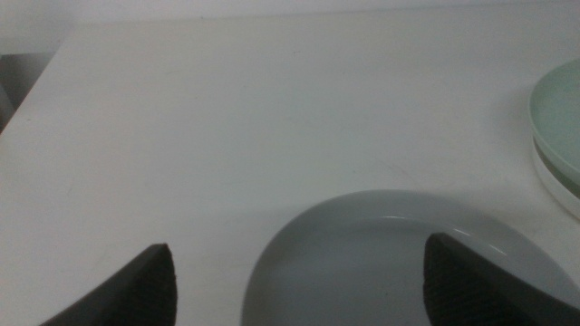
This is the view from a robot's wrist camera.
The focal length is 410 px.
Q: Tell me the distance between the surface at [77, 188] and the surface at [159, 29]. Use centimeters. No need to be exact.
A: 33 centimeters.
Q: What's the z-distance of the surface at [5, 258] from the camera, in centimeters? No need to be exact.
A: 26 centimeters.
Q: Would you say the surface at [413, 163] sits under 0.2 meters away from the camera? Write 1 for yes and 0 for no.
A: 0
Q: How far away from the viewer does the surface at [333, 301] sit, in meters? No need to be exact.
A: 0.23 meters.
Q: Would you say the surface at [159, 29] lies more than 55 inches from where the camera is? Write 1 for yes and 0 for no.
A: 0
